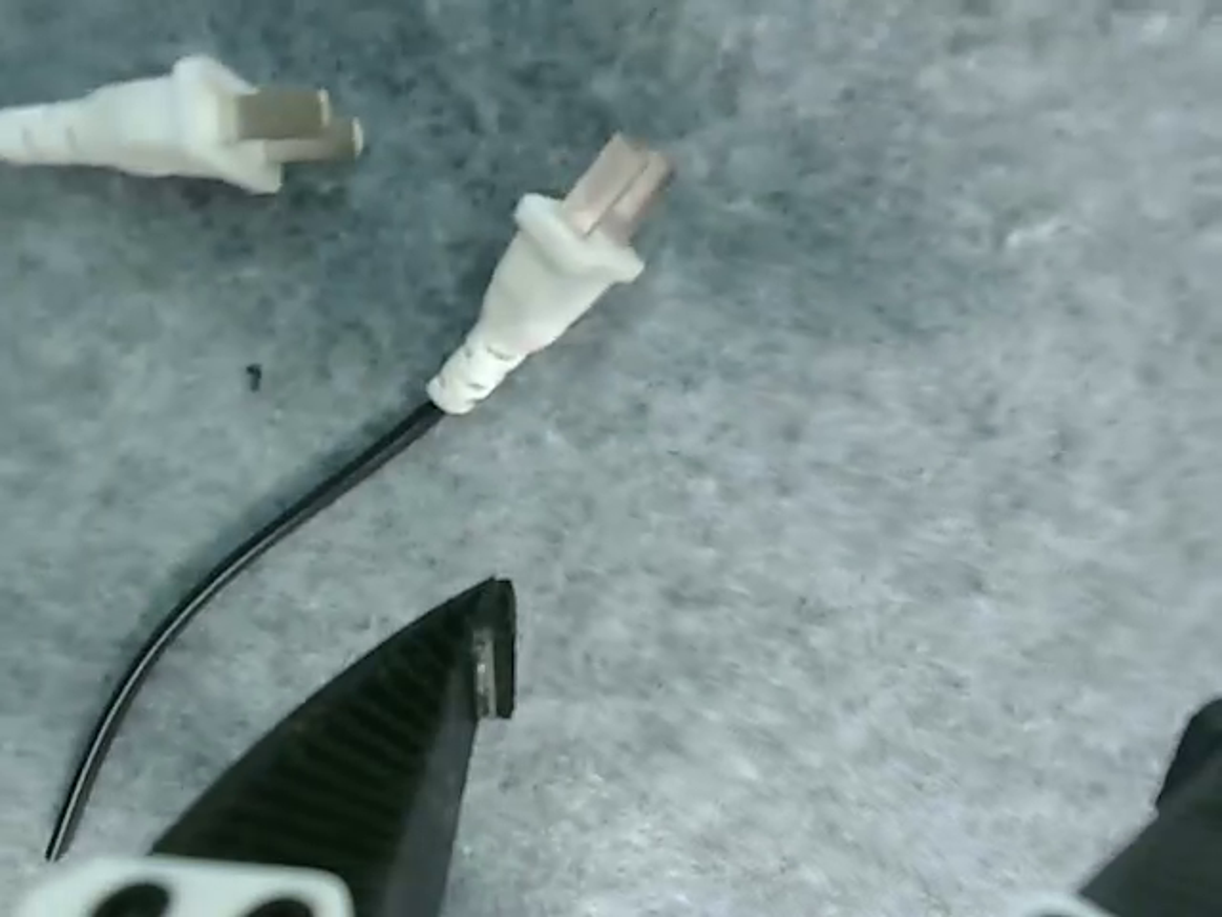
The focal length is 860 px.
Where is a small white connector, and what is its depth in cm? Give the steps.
Position in the image: (197, 123)
Edges: (175, 175), (189, 57)
Size in the image = sqrt((189 - 175)^2 + (175 - 57)^2) = 119 px
Actual size ≈ 1.7 cm
Distance from the camera = focal length * actual size / size in the image = 860 * 1.7 / 119 = 12.3 cm
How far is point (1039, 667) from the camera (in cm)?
17.4
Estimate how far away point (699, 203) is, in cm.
14.8
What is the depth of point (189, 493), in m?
0.164
